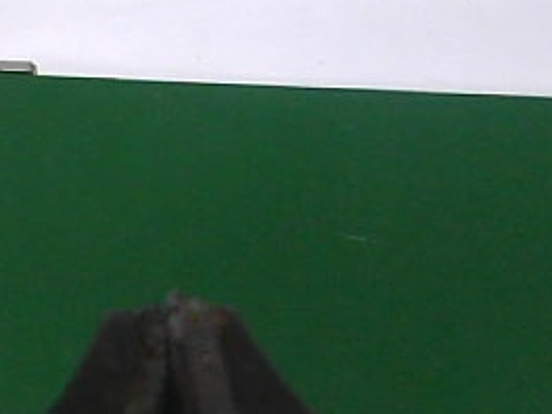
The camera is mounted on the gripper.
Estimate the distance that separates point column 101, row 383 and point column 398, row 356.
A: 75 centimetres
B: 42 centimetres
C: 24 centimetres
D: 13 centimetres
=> C
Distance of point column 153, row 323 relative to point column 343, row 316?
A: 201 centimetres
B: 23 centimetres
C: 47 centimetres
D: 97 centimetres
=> B
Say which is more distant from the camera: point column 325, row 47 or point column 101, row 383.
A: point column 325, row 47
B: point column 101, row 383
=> A
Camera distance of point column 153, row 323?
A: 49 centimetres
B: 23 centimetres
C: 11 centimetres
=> C
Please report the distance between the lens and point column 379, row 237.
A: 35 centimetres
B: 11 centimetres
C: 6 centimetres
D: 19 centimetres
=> A
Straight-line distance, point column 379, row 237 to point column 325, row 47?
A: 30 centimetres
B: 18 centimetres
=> B
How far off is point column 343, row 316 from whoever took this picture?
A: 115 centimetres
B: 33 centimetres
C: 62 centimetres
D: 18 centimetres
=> B
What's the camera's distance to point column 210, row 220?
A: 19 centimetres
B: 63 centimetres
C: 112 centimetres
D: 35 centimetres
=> D
